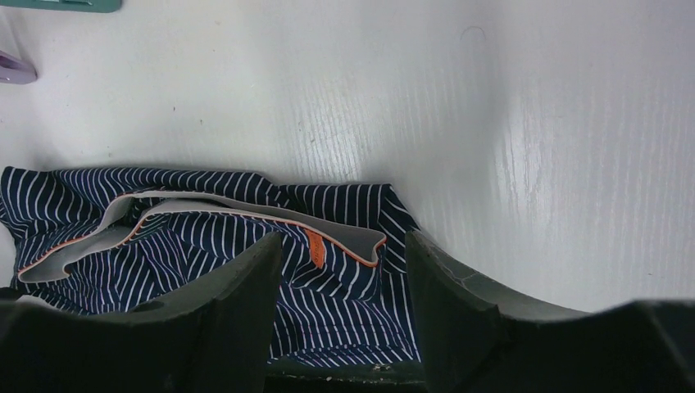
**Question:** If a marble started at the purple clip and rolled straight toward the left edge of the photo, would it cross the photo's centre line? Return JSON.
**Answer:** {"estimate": "no"}

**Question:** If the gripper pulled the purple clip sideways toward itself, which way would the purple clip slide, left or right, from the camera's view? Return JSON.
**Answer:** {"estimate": "right"}

